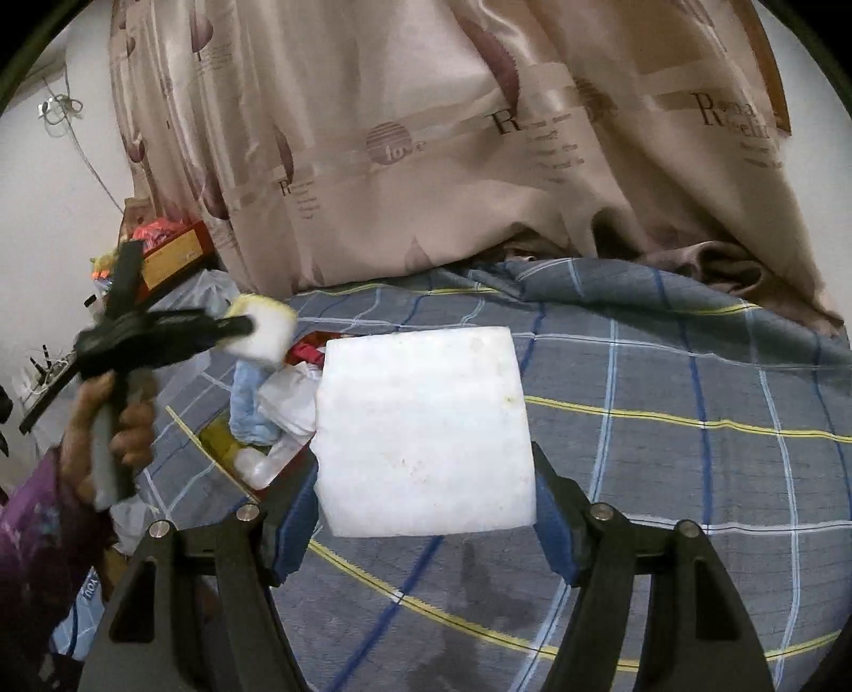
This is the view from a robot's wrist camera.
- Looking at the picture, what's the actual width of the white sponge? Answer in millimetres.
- about 71 mm
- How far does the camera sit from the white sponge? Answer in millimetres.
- about 99 mm
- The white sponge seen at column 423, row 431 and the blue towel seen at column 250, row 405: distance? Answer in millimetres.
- about 326 mm
